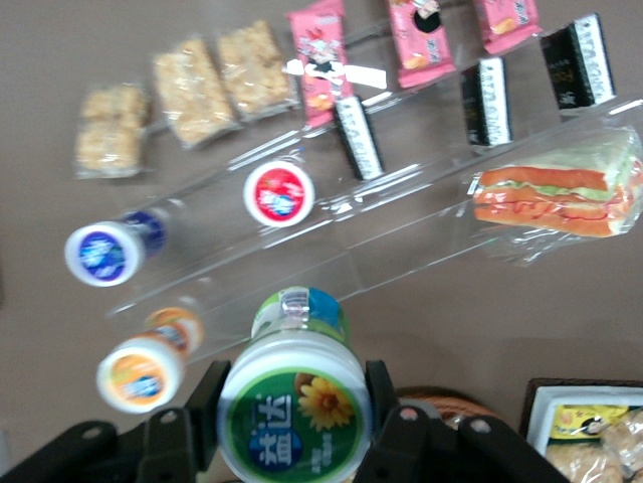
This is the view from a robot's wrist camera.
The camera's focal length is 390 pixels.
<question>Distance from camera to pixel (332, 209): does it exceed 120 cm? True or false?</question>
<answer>false</answer>
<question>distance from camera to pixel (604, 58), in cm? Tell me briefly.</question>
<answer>Pixel (604, 58) is at a depth of 33.1 cm.</answer>
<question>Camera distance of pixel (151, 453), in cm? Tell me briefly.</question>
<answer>Measured from the camera, pixel (151, 453) is 8.7 cm away.</answer>
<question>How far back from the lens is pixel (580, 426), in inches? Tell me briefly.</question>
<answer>The distance between the lens and pixel (580, 426) is 20.7 in.</answer>
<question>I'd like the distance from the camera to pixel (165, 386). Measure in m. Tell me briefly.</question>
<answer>Pixel (165, 386) appears at a camera distance of 0.289 m.</answer>
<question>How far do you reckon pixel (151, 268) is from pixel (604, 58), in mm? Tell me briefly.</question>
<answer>The distance of pixel (151, 268) from pixel (604, 58) is about 536 mm.</answer>
